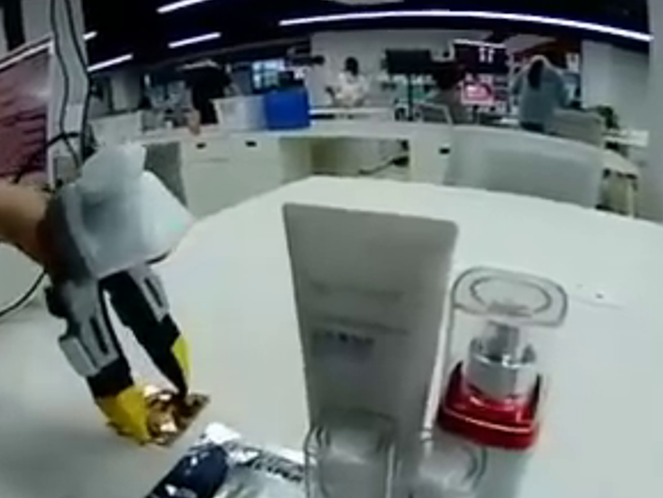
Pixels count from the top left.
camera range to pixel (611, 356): 0.413 m
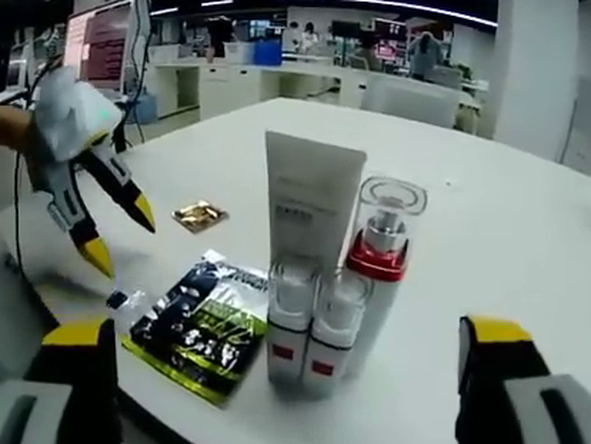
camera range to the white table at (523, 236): 0.416 m
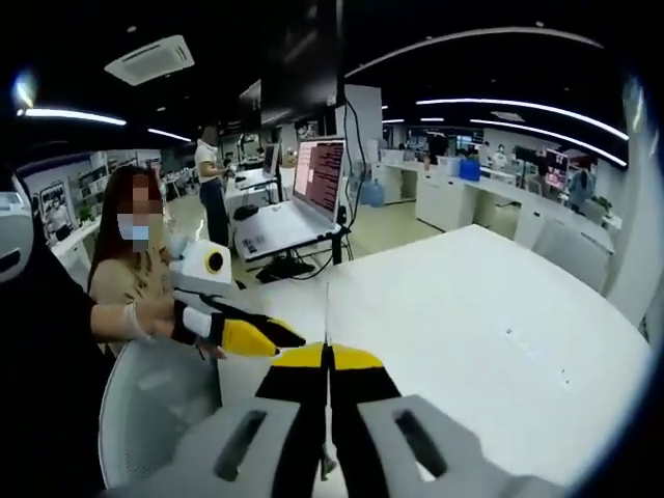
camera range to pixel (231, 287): 0.254 m
